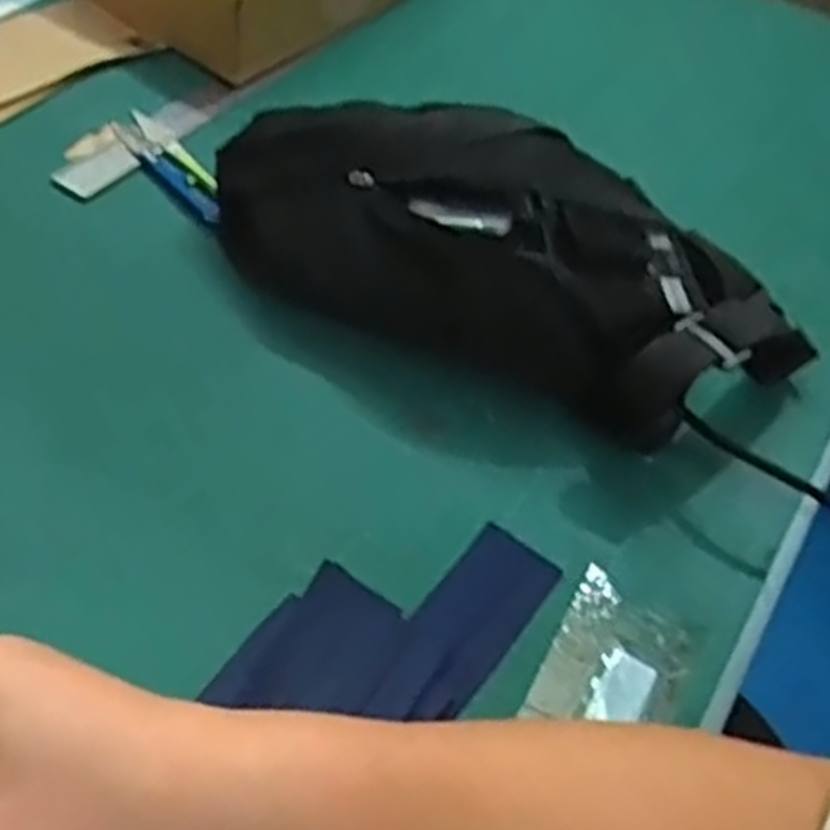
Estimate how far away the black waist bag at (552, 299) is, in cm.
53.4
